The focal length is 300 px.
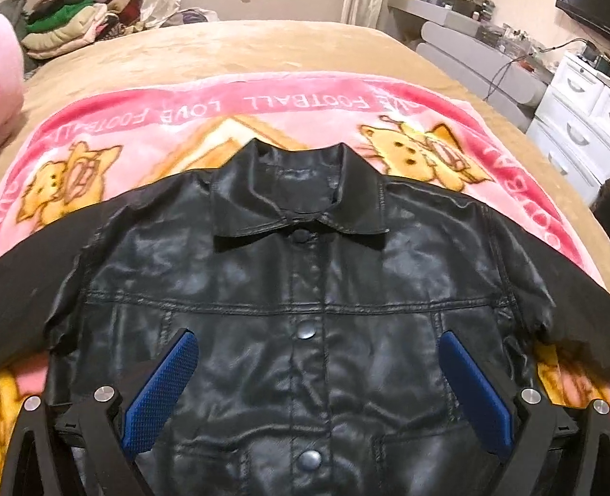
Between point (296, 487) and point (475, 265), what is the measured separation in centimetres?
27.4

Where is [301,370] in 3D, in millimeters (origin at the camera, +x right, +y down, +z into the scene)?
(-4, 96, 219)

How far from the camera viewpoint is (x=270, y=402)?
0.199 m

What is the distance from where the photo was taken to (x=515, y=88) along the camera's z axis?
107.2 cm

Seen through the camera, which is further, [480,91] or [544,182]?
[480,91]

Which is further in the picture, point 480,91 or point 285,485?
point 480,91

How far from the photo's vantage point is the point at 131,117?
0.452 meters

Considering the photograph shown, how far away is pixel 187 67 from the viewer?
65.8cm

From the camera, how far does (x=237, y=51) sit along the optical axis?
75.6 centimetres

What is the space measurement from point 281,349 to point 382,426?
0.102m

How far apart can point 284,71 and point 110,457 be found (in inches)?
30.59

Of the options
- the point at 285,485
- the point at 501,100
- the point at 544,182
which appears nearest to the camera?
the point at 285,485

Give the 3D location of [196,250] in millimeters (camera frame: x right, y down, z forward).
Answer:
(-107, 2, 278)

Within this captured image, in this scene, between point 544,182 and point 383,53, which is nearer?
point 544,182

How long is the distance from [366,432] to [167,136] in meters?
0.476

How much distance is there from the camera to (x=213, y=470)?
15.7cm

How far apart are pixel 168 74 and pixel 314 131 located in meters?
0.507

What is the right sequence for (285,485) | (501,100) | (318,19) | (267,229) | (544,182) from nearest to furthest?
(285,485)
(267,229)
(544,182)
(501,100)
(318,19)

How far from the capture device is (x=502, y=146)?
49.6 cm

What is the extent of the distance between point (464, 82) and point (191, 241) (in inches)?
72.99

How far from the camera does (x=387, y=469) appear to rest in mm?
166

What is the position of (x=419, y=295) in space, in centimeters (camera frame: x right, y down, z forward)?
(11.0, 4.5, 26.7)

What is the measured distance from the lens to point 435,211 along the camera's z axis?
12.72 inches
